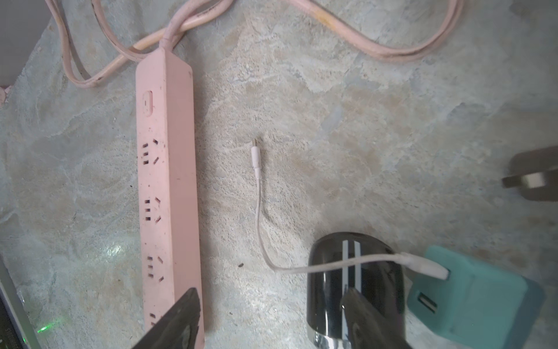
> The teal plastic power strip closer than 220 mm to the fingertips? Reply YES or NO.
YES
